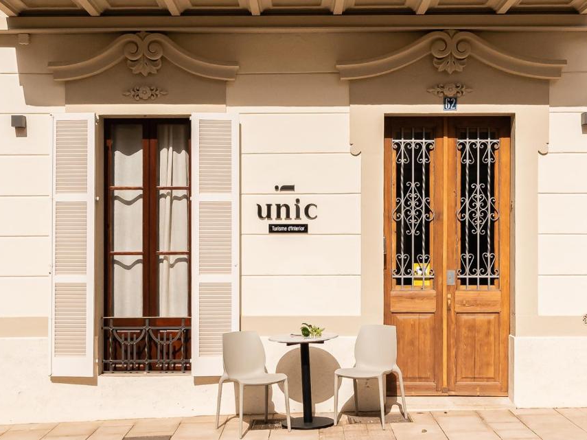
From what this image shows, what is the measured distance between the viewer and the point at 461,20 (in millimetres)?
6118

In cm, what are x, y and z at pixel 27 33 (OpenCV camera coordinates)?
(-231, -162, 617)

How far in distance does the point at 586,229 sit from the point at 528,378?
1.40 m

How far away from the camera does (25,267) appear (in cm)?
623

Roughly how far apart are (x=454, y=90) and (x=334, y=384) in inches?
108

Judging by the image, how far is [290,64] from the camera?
625cm

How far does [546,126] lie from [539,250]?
109cm

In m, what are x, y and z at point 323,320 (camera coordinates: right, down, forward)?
(0.26, 0.88, 6.19)

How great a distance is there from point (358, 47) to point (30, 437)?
4246 mm

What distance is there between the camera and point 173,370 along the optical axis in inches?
247

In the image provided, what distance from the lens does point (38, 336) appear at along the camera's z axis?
6.19 m

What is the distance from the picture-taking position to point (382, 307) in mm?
6180

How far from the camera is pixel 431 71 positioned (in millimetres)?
6222

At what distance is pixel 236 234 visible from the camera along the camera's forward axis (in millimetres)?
6119

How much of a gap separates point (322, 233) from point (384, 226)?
58 centimetres

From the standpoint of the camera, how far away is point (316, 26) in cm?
617

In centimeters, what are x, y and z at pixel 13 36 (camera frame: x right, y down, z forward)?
(-247, -161, 626)

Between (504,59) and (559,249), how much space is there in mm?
1728
